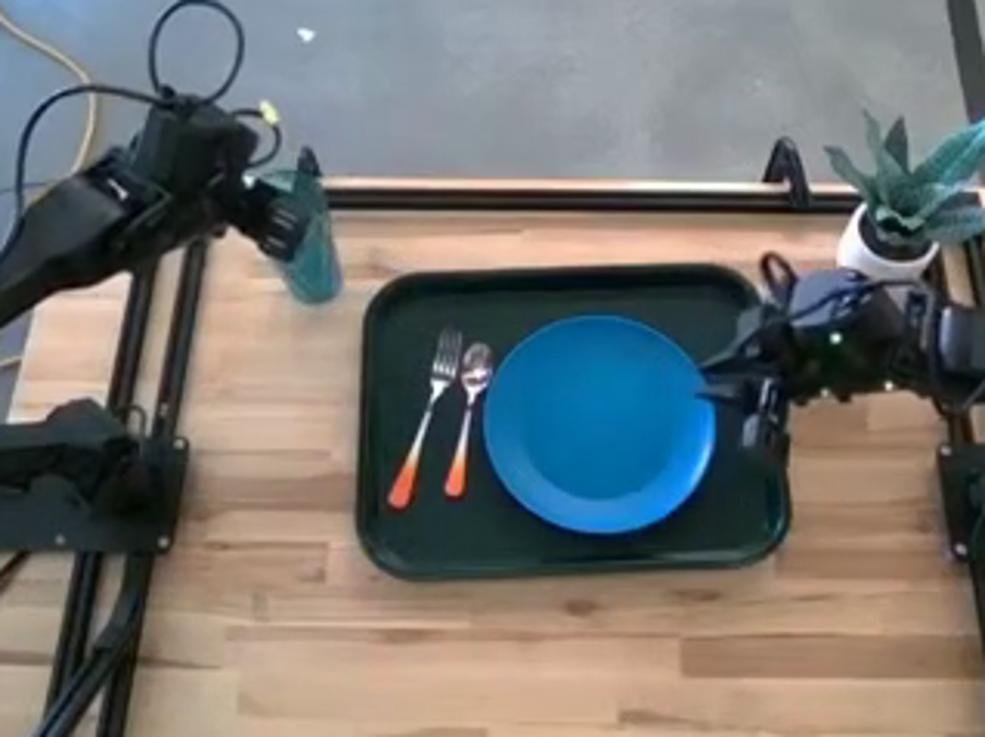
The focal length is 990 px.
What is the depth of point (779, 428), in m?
0.866
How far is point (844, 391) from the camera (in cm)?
85.6
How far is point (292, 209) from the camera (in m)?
0.909
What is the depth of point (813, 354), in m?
0.861
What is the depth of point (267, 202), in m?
0.918
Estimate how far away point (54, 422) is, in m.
0.893
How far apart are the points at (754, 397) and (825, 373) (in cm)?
7.4
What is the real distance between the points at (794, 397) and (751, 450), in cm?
7.2
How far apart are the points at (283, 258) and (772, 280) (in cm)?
45.9
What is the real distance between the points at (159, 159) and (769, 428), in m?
0.551
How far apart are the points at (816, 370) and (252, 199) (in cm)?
53.4
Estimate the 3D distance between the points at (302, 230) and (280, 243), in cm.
2.4
